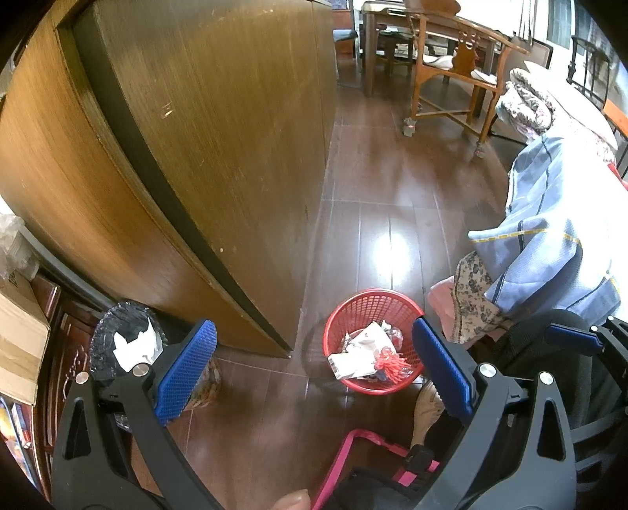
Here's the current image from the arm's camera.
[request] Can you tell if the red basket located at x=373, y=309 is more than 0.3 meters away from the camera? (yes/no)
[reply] Yes
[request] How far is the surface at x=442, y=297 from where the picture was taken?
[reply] 42.3 centimeters
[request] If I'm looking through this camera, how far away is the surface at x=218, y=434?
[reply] 46.1 centimeters
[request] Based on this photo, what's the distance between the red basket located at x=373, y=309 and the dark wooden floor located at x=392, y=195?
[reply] 50.2 centimeters
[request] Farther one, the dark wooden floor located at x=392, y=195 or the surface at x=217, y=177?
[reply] The dark wooden floor located at x=392, y=195
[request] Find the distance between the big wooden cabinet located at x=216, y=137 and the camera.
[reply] 15.1 centimeters
